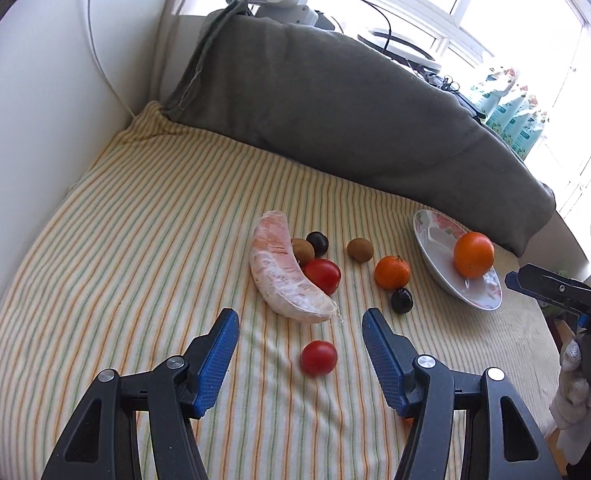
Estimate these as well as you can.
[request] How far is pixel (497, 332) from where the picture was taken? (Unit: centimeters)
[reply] That's 24.8 centimeters.
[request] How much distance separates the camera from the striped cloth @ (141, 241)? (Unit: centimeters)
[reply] About 18.4 centimeters from the camera.
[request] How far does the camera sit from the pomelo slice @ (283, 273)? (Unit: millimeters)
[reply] I'd say 189 millimeters.
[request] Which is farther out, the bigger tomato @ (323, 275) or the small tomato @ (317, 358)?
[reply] Probably the bigger tomato.
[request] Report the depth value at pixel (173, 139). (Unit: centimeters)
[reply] Roughly 29.0 centimeters from the viewpoint.
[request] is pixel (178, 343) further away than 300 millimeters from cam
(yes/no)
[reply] no
